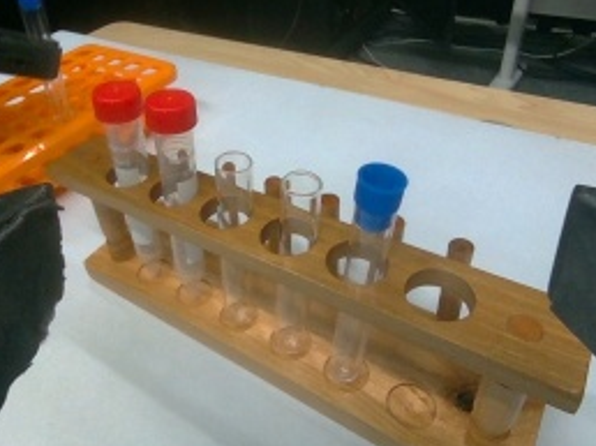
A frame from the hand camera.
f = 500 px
Input: Estimate the camera's range to the wooden rack. In centimeters, please.
Output: It's 20 centimetres away.
Input: Work out how long the blue cap seen at [382, 181] is. In centimeters, please.
Output: Probably 2 centimetres.
Input: Measure the width of the red cap seen at [169, 102] from the image. In centimeters, please.
Output: 2 centimetres
Input: please estimate depth for the blue cap seen at [382, 181]
In centimeters, please.
Output: The blue cap seen at [382, 181] sits about 16 centimetres away.
Input: Does the blue cap seen at [382, 181] measure less than 3 centimetres from side to side? Reply YES or NO.
Output: YES
